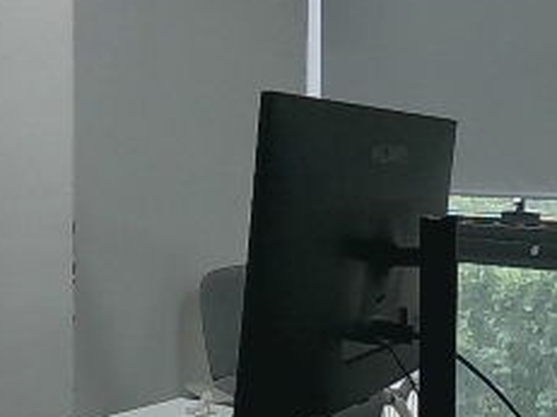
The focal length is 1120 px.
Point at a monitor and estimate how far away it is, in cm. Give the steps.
Pixel: (350, 177)
Edge pixels: (331, 416), (358, 104)
Size in pixels = sqrt((358 - 331)^2 + (416 - 104)^2) = 313 px
True size ≈ 31.6 cm
Depth = focal length * true size / size in pixels = 1120 * 31.6 / 313 = 113.1 cm
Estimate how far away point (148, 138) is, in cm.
242.2
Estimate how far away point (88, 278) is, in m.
2.304
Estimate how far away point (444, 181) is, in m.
1.367
